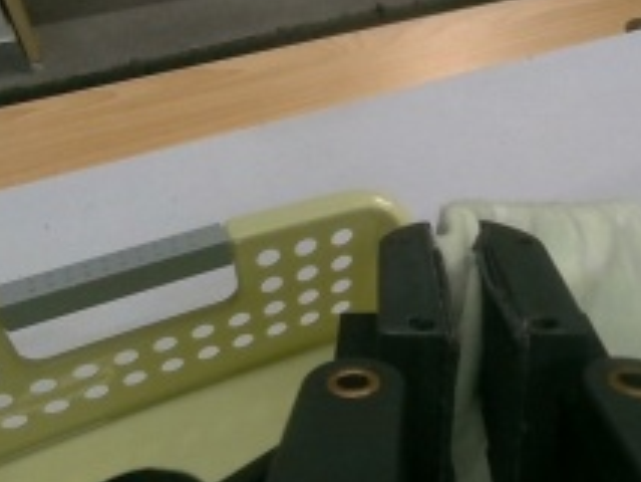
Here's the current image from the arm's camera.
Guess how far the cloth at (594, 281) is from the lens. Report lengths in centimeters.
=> about 11 cm
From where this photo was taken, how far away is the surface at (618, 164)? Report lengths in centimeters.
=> about 39 cm
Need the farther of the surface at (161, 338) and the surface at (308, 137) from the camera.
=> the surface at (308, 137)
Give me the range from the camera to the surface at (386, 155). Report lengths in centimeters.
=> about 39 cm
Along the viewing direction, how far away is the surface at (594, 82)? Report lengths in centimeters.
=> about 44 cm
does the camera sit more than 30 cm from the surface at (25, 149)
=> yes
